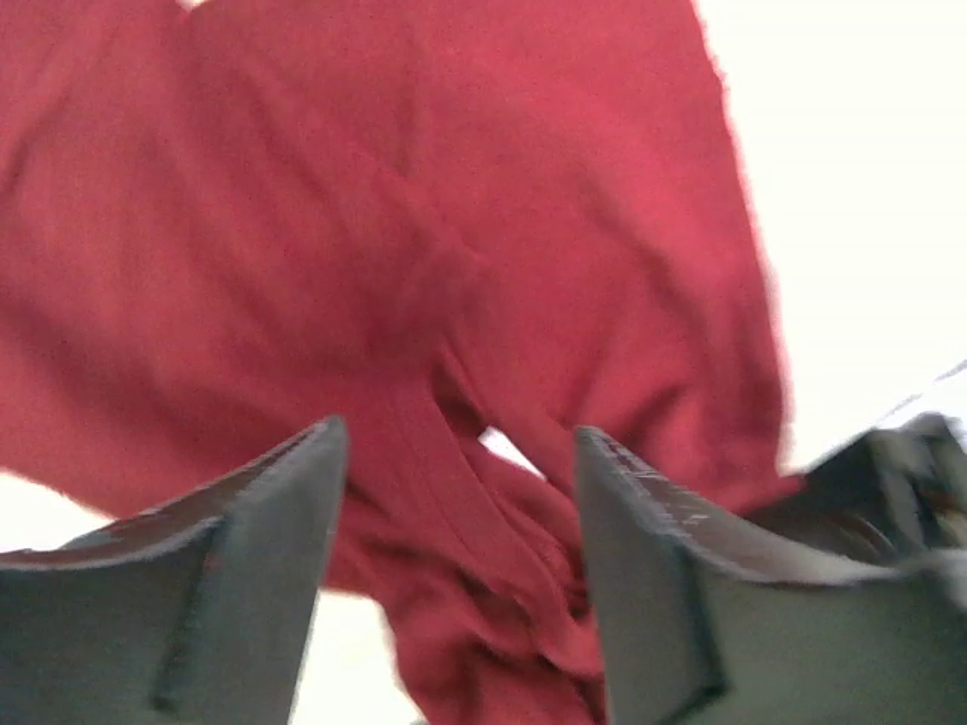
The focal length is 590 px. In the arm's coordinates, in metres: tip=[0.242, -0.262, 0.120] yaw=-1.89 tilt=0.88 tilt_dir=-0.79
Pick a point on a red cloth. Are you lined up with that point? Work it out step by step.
Red cloth: pixel (428, 219)
Spot straight below the gripper: (343, 380)
Gap right in the picture: about 0.037 m
Gap up in the picture: about 0.066 m
Picture right, in the arm's axes = (cos(yaw), sin(yaw)) = (cos(-1.89), sin(-1.89)) = (-0.314, -0.949)
Picture up, in the arm's axes = (-sin(yaw), cos(yaw)) = (0.949, -0.314)
Move = gap right * picture right + gap up * picture up = 0.037 * (-0.314, -0.949) + 0.066 * (0.949, -0.314) = (0.051, -0.056) m
Goal = tip + move = (0.242, -0.262) + (0.051, -0.056) = (0.293, -0.318) m
Distance to move = sqrt(0.051^2 + (-0.056)^2) = 0.076 m
Lined up (within 0.02 m)? 0.076 >= 0.02, so no
